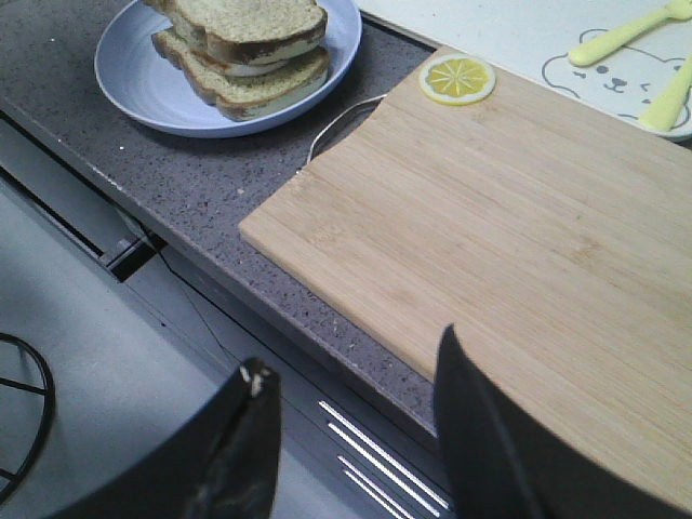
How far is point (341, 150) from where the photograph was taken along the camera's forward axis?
15.22 inches

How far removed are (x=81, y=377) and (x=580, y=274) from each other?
3.906ft

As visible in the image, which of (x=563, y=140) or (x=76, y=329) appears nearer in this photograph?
(x=563, y=140)

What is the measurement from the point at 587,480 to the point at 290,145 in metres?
0.373

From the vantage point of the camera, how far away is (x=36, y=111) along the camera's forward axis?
0.462 meters

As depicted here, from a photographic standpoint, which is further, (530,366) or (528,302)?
(528,302)

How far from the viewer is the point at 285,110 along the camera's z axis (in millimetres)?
394

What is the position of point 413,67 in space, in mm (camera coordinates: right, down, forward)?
(61, -154, 458)

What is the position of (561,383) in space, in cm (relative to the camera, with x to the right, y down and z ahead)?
(11.4, 7.1, 28.0)

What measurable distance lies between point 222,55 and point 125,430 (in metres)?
0.991

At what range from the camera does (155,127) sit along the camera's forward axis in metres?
0.404

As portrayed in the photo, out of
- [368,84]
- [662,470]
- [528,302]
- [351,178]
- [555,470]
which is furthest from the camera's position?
[368,84]

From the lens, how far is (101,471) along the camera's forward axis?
1105mm

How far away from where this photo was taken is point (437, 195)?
357 millimetres

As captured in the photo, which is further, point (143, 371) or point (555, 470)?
point (143, 371)

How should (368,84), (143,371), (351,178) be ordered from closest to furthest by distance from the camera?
(351,178)
(368,84)
(143,371)

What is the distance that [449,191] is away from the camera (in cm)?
35.8

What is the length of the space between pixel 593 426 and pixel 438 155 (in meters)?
0.198

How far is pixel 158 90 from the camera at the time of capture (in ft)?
1.514

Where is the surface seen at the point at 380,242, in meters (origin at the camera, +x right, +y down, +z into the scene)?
(0.024, -0.003, 0.339)

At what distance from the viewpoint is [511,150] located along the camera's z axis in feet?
1.227

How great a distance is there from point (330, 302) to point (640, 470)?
0.180 metres

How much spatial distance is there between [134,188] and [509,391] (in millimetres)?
298
